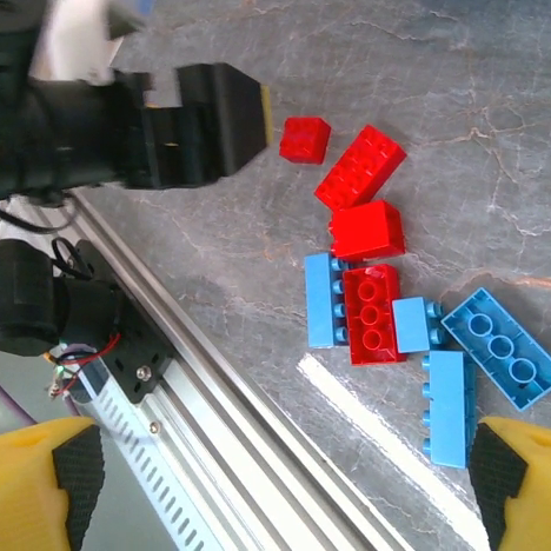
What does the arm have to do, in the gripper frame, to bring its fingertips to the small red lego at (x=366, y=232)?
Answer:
Using the gripper's own axes, the move from the fingertips to the small red lego at (x=366, y=232) is 0.054 meters to the right, 0.040 meters down and 0.211 meters forward.
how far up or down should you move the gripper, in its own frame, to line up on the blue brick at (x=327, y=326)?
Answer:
For the arm to point straight at the blue brick at (x=327, y=326), its up/down shift in the end effector's frame is 0.098 meters down.
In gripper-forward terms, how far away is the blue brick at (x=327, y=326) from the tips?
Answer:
Something like 0.189 meters.
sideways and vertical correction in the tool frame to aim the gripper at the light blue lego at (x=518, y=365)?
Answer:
Aligning the claw with the light blue lego at (x=518, y=365) in the gripper's own frame takes 0.129 meters to the right and 0.088 meters down.
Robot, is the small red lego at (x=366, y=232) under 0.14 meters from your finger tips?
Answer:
no
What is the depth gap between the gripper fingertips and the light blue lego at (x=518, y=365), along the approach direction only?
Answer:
The light blue lego at (x=518, y=365) is 0.134 meters ahead.
